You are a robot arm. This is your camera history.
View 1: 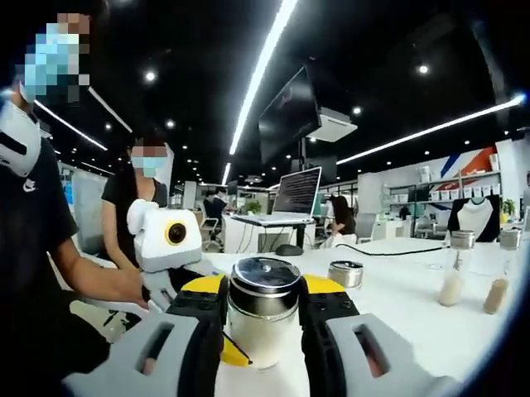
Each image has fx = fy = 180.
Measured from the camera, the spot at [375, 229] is 2.71 m away.
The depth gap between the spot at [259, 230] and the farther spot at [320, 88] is 0.37 m.
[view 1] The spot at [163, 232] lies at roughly 0.15 m from the camera.
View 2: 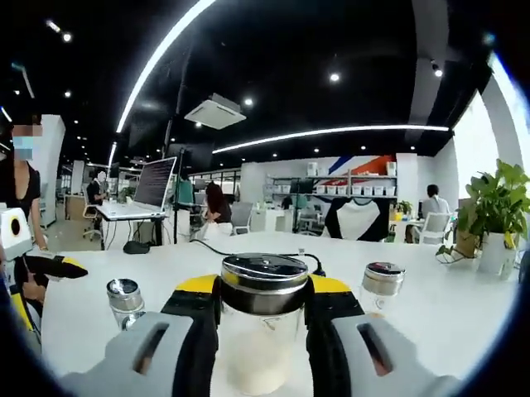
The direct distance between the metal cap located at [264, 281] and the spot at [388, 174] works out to 4.97 m.
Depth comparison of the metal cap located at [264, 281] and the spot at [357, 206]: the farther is the spot at [357, 206].
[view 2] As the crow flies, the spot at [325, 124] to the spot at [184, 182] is 3.54 m.
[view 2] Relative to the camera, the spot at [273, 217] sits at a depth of 3.60 m.
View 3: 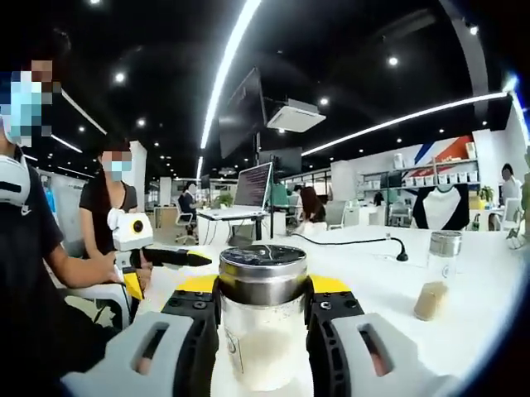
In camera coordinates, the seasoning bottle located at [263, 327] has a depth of 0.08 m.
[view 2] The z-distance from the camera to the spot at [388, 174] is 3.73 m.
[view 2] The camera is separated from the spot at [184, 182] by 1.78 m.
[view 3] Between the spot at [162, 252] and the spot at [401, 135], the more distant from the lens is the spot at [401, 135].
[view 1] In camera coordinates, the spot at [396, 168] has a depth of 4.29 m.
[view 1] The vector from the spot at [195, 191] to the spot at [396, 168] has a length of 7.16 m.
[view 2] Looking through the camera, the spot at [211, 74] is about 2.27 m away.
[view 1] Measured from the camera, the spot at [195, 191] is 6.38 m away.
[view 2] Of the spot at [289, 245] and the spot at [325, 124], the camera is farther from the spot at [325, 124].
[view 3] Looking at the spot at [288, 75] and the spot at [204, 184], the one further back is the spot at [204, 184].
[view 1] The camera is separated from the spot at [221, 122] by 3.80 m.
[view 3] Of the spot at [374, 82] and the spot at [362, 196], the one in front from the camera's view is the spot at [374, 82].
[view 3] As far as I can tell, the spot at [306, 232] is 2.11 m from the camera.
